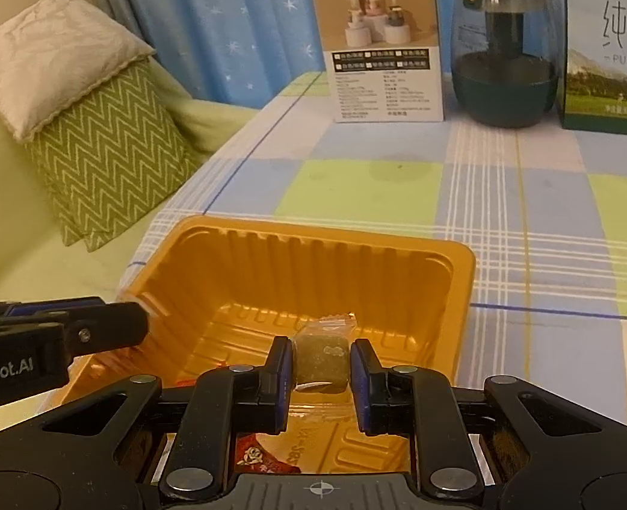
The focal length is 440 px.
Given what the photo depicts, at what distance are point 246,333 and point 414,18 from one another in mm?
357

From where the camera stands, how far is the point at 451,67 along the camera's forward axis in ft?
1.528

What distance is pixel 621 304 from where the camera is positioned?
0.269 m

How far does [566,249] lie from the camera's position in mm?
318

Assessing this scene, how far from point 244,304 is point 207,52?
109.0 centimetres

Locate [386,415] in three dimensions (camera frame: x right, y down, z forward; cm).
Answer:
(1.6, 3.6, 9.5)

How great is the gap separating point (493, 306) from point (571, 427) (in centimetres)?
24.3

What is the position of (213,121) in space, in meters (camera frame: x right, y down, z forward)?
(-0.260, -0.344, 1.112)

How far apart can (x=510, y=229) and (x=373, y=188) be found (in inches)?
5.39

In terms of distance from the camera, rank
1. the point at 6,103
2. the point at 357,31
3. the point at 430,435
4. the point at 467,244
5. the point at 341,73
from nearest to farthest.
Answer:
the point at 430,435
the point at 467,244
the point at 357,31
the point at 341,73
the point at 6,103

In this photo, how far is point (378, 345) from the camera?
296 mm

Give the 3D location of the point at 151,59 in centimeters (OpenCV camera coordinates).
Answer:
(-49.0, -58.5, 120.7)

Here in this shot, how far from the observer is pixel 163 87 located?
1204mm

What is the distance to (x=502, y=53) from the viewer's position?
425 millimetres

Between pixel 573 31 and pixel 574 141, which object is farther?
pixel 574 141

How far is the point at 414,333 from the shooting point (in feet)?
0.956

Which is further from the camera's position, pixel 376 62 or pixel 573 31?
pixel 376 62

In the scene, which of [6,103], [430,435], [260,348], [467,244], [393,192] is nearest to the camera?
[430,435]

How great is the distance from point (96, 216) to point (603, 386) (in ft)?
3.542

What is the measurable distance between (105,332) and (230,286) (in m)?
0.187

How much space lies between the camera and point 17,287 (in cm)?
98.9

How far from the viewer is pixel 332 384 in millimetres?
130

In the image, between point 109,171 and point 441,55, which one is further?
point 109,171
